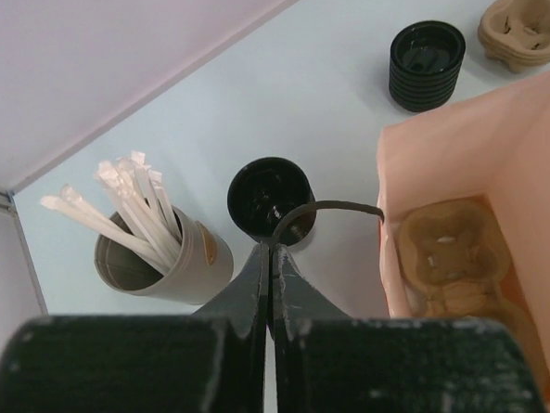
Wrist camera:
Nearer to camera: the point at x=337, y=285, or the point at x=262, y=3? The point at x=337, y=285, by the look of it.
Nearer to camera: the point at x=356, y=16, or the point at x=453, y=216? The point at x=453, y=216, by the look of it.
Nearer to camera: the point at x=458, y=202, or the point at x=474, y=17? The point at x=458, y=202, by the look of it.
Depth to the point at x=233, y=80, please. It's 623 millimeters away.
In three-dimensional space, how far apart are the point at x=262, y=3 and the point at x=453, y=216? Around 495 millimeters.
